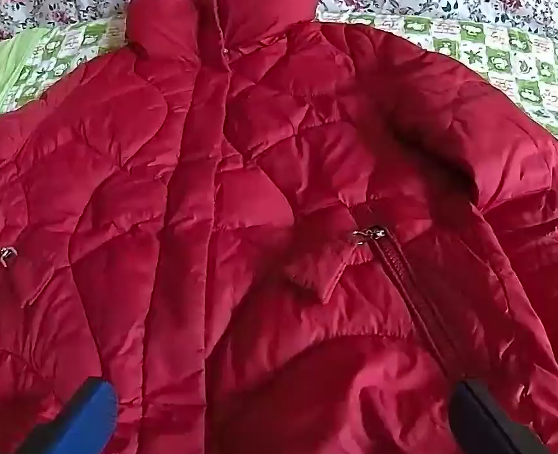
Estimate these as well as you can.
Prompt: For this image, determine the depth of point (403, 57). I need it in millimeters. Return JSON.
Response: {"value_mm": 396}

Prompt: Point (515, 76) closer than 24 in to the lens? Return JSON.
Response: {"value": true}

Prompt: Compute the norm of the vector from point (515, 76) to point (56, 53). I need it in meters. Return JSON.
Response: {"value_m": 0.693}

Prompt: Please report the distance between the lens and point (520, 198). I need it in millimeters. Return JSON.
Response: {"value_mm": 275}

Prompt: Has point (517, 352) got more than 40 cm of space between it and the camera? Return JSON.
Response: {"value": false}

